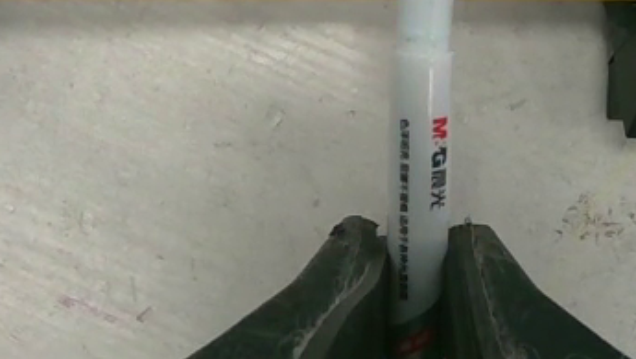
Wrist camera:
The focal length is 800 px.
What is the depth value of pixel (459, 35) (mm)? 165 millimetres
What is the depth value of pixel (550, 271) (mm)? 169 millimetres
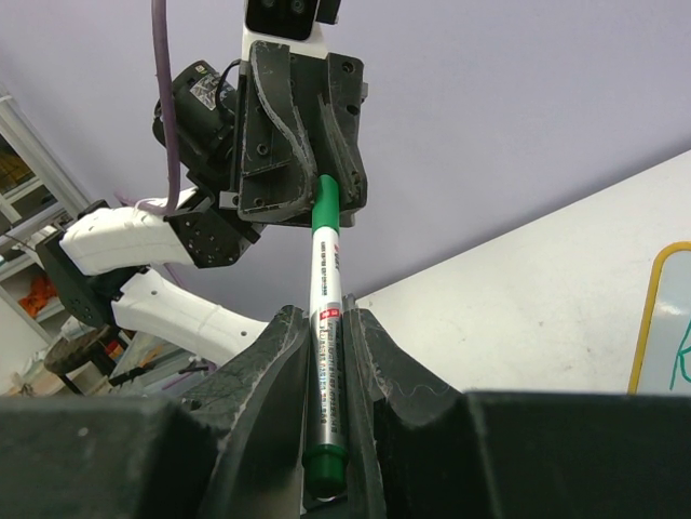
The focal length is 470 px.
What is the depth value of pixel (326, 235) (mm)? 175 millimetres
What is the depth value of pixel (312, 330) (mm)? 133 millimetres
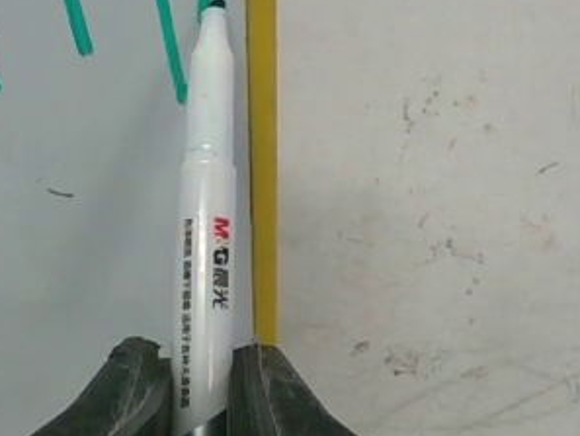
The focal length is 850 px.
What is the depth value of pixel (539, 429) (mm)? 262 millimetres
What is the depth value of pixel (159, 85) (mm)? 150 millimetres
